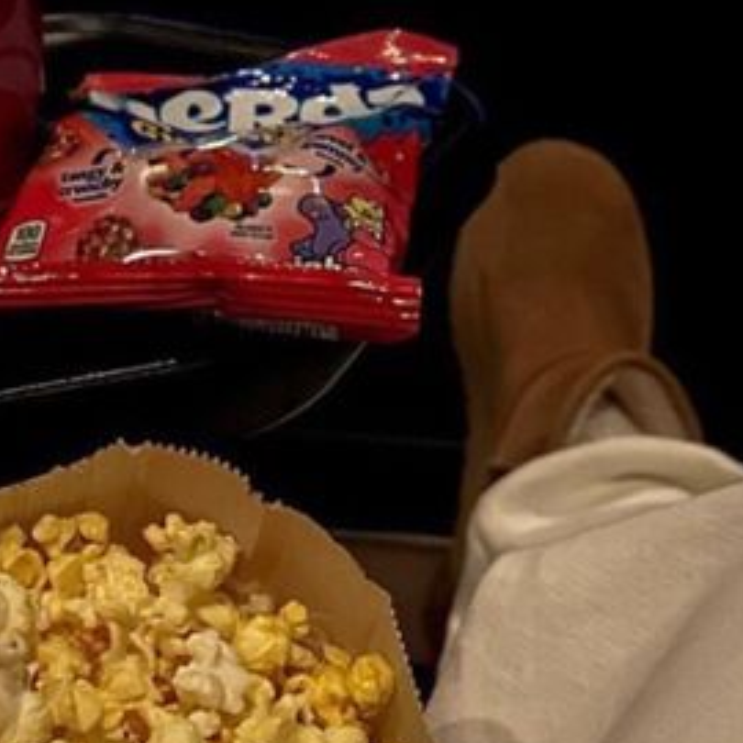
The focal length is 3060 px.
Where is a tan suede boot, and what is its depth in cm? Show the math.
Location: (554, 312)
Edge pixels: (460, 537), (568, 144)
Size in pixels = sqrt((568 - 460)^2 + (537 - 144)^2) = 408 px
Actual size: about 16.2 cm
Depth = focal length * actual size / size in pixels = 3060 * 16.2 / 408 = 121.5 cm
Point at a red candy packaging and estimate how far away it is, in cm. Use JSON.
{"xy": [229, 196], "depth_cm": 84.4}
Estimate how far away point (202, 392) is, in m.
0.806
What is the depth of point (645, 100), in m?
1.416
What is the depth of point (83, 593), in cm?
69.3
